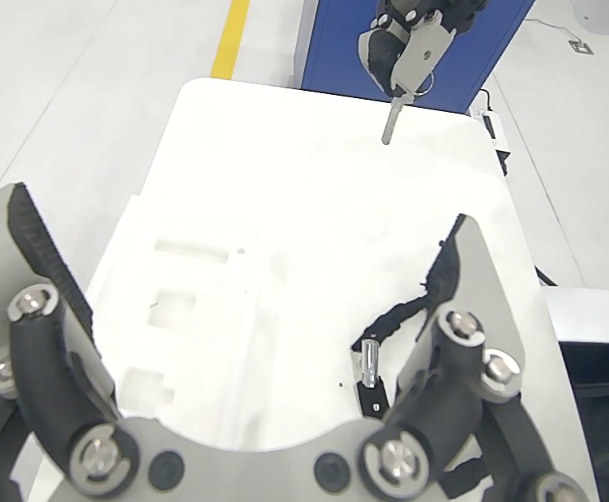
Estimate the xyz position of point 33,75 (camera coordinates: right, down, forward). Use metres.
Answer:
(-1.164, -0.746, 1.443)

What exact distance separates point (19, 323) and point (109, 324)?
393 millimetres

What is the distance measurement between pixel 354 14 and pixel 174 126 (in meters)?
0.80

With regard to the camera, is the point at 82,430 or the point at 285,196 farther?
the point at 285,196

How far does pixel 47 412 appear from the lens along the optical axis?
6.8 centimetres

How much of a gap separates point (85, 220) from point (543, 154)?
191.3 centimetres

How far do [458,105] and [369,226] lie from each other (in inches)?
42.63

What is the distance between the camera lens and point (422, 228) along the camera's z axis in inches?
24.59

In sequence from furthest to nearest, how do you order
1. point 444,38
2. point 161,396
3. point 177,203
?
1. point 177,203
2. point 161,396
3. point 444,38

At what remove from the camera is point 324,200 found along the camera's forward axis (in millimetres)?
617

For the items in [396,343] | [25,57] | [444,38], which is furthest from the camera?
[25,57]

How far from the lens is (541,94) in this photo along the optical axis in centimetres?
204.4

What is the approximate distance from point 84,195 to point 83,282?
1.069 ft

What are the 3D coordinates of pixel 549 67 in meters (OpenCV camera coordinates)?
(1.389, -1.029, 2.201)

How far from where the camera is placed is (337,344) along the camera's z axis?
0.50 m

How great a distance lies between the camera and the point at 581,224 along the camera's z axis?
5.326ft

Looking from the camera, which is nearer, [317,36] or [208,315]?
[208,315]

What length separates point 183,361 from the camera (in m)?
0.43

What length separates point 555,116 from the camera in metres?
1.97

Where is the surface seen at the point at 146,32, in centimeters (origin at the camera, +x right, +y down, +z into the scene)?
(-77.5, -107.9, 171.4)

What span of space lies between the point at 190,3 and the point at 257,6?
1.212 feet

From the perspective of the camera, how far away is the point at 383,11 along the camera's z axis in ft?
0.88

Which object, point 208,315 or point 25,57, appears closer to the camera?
point 208,315
